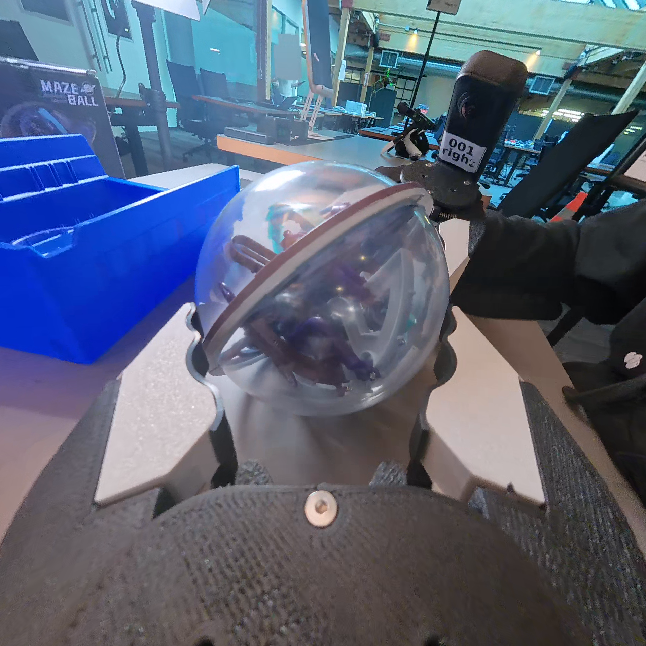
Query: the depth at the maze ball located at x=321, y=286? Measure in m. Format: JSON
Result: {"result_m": 0.106}
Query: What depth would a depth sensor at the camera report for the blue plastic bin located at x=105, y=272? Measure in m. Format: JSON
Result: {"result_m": 0.194}
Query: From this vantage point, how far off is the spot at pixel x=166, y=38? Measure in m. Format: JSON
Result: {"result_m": 4.598}
